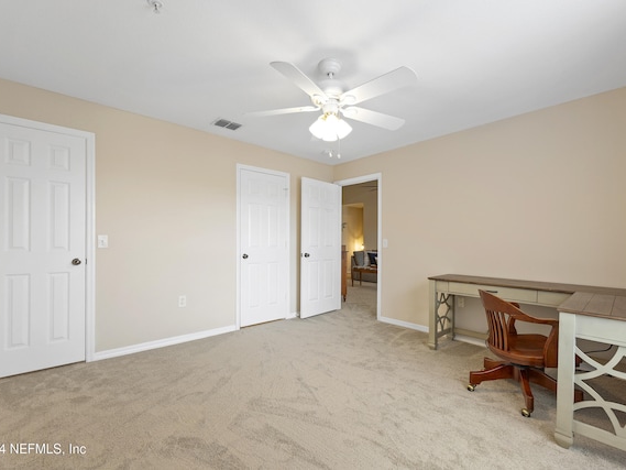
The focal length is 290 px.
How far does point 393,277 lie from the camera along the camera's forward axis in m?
4.11

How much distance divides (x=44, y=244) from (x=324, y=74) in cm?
280

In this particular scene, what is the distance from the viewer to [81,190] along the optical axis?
2794 mm

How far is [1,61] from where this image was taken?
222cm

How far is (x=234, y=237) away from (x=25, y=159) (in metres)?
2.05

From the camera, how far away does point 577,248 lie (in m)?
2.65

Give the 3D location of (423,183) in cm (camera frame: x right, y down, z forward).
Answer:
(144, -67, 381)

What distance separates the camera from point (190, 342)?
132 inches

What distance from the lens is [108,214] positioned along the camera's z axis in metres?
2.95

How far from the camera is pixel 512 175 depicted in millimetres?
3052

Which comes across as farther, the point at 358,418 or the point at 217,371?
the point at 217,371

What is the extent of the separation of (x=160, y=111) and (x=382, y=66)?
228cm

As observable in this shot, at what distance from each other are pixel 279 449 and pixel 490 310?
1.69 m

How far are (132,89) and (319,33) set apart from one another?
1.80 meters

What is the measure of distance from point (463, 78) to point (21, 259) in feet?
13.0

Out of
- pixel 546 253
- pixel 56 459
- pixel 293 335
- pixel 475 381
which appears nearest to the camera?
pixel 56 459

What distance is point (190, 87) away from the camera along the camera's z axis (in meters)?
2.55

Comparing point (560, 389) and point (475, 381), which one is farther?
point (475, 381)

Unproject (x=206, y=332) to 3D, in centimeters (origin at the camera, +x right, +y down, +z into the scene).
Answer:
(-128, 118, 356)

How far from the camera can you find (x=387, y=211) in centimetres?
421

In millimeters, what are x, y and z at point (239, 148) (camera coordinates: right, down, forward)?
(-968, -1148, 3896)

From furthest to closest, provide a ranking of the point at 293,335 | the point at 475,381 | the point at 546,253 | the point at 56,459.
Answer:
the point at 293,335, the point at 546,253, the point at 475,381, the point at 56,459

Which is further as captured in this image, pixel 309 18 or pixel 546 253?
pixel 546 253
